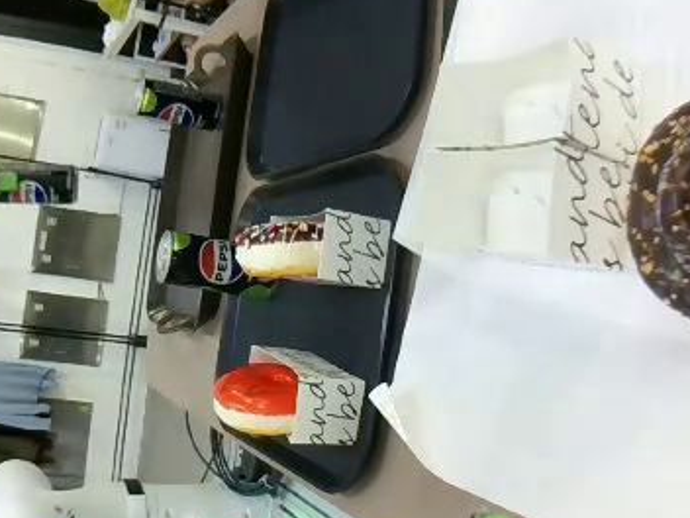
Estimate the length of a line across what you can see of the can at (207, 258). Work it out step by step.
Real size ≈ 4.8 cm
Edges: (203, 287), (211, 239)
Size in the image = √((211 − 203)² + (287 − 239)²) = 49 px
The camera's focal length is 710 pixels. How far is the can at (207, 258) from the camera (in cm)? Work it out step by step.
Distance = focal length × real size / size in the image = 710 × 4.8 / 49 = 69.6 cm
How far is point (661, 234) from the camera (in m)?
0.239
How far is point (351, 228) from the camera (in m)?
0.516
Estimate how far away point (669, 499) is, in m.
0.265
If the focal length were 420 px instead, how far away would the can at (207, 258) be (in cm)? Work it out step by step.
Distance = focal length × real size / size in the image = 420 × 4.8 / 49 = 41.1 cm
